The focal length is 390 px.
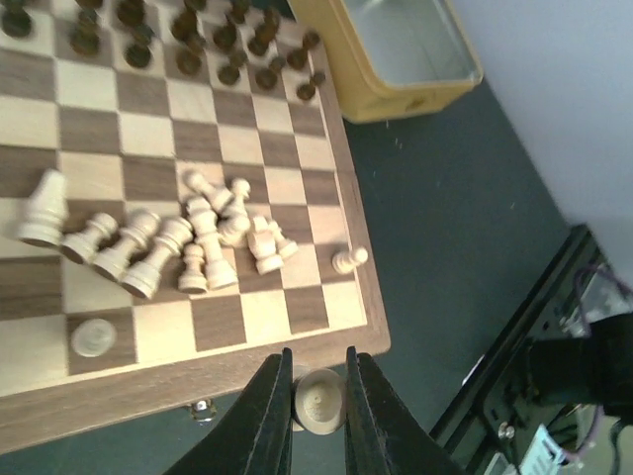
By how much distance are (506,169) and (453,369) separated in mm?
296

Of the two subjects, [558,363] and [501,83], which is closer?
[558,363]

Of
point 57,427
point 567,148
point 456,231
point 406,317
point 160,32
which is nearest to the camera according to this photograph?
point 57,427

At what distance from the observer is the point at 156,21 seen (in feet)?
0.86

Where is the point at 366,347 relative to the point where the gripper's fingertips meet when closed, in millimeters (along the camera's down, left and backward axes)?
(44, -34, -184)

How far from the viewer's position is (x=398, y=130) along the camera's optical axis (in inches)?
16.19

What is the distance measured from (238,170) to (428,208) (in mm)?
217

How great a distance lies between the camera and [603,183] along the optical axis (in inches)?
21.90

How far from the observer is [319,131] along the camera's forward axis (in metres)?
0.31

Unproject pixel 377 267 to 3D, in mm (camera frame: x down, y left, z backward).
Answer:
(24, -52, -339)

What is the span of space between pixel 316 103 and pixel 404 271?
0.17m

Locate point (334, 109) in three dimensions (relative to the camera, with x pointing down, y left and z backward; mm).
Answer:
(-112, -14, -331)

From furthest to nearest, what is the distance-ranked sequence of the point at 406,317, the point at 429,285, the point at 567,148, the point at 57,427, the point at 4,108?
the point at 567,148
the point at 429,285
the point at 406,317
the point at 4,108
the point at 57,427

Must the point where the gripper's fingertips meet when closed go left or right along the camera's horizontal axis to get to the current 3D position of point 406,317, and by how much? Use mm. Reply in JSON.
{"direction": "right", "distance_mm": 77}

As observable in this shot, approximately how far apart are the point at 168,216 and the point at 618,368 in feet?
1.18

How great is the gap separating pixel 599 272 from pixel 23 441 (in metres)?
0.68

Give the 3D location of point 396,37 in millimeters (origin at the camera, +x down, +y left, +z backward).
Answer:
(-240, -93, -456)

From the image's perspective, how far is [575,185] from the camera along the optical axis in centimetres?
58.3

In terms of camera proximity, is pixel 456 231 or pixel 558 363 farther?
pixel 456 231

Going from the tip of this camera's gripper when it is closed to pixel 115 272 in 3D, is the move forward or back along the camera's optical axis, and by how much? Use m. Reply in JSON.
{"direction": "forward", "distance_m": 0.097}

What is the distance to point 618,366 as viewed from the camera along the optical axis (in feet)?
1.02

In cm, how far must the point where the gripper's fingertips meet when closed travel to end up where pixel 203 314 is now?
14.5

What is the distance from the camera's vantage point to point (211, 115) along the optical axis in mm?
263

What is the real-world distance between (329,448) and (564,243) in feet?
1.52

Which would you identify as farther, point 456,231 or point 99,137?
point 456,231

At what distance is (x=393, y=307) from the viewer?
33.6cm

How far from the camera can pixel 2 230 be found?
0.18 metres
